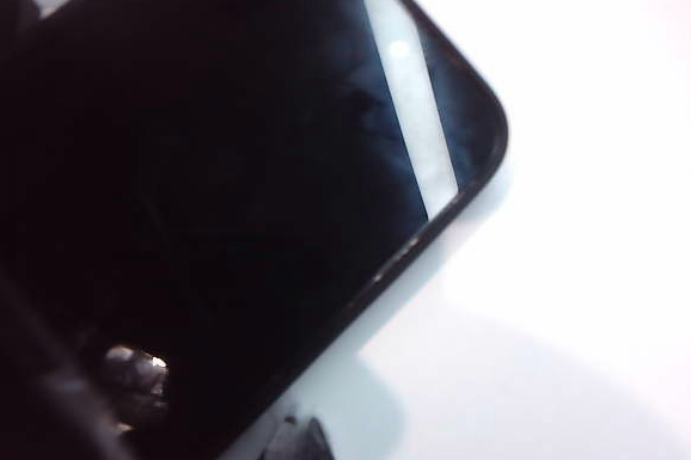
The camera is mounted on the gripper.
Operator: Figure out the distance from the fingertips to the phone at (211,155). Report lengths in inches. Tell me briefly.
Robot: 2.4 inches, roughly.
